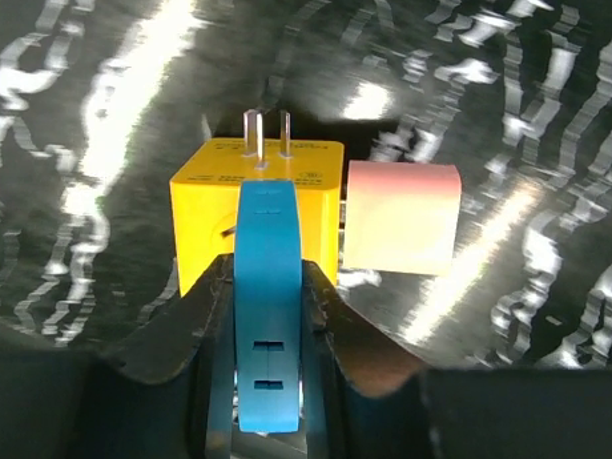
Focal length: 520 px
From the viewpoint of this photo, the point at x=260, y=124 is 200 millimetres away.
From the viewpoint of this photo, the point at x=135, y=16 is 208 millimetres away.
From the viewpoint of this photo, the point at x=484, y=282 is 277 millimetres away.
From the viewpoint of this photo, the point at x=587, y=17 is 224 millimetres away.
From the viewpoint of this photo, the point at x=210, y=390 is 72 millimetres away.
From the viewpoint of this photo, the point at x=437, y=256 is 201 millimetres away.
